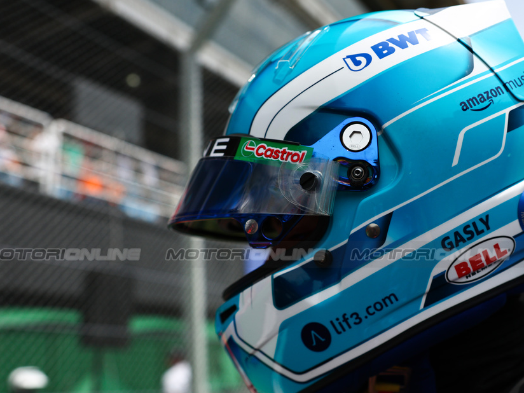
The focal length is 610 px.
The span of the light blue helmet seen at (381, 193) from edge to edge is 266 mm.
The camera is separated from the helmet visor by 494 mm.
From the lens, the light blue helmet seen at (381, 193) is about 476 mm away.
